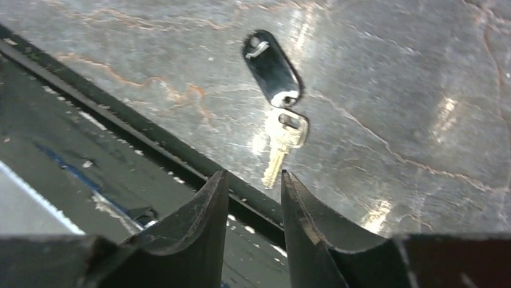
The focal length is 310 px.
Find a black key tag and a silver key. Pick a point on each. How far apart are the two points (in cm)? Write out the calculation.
Black key tag: pixel (269, 65), depth: about 18.1 cm
Silver key: pixel (286, 126), depth: about 18.6 cm
Difference in the image plane: about 3.7 cm
Depth difference = 18.6 - 18.1 = 0.5 cm
Distance = sqrt(difference in the image plane^2 + depth difference^2) = sqrt(3.7^2 + 0.5^2) = 3.7 cm
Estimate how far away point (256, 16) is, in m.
0.18
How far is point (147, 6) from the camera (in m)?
0.21
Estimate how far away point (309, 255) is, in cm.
7.0
